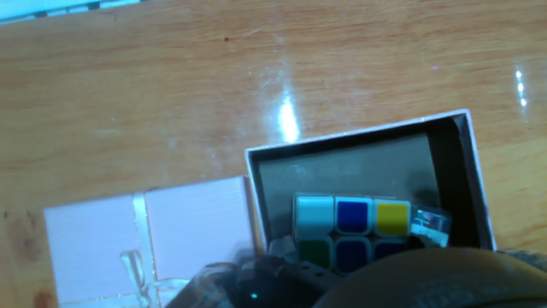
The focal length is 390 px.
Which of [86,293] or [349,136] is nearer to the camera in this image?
[349,136]

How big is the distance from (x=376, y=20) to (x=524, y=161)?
167 millimetres

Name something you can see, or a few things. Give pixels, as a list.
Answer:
- puzzle cube (350,217)

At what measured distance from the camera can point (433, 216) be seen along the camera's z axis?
268mm

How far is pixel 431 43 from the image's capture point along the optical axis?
0.322 meters

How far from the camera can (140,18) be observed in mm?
325

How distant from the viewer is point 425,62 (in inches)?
12.67

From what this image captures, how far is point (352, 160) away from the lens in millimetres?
318

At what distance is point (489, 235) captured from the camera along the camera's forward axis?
0.247 m

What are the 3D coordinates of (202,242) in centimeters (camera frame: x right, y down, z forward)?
(-5.7, 6.4, 28.6)

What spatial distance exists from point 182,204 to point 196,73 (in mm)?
111

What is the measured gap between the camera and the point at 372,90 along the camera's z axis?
0.322 m

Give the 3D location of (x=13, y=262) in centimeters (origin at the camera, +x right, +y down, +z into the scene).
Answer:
(-22.0, 8.7, 32.0)

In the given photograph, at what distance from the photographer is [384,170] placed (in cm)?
31.7

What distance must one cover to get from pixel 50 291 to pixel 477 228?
33.2 cm

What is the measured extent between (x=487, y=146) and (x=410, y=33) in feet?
0.368

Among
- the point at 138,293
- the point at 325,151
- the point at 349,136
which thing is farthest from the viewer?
the point at 325,151

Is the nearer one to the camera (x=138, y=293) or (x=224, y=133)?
(x=138, y=293)
